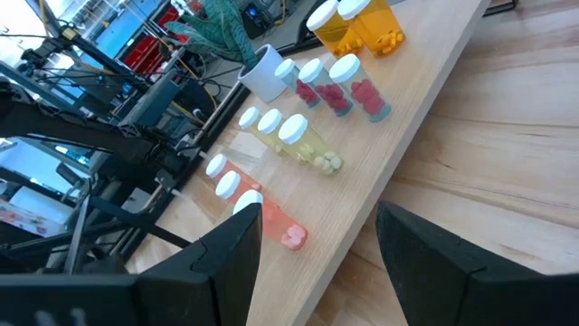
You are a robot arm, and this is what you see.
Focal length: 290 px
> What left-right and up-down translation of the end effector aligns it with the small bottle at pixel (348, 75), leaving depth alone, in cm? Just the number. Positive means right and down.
[3.6, -4.0]
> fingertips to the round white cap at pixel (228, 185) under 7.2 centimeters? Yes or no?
no
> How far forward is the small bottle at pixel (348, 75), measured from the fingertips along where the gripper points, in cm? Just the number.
15.7
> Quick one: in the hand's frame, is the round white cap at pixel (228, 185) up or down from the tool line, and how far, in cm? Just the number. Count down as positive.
5.4
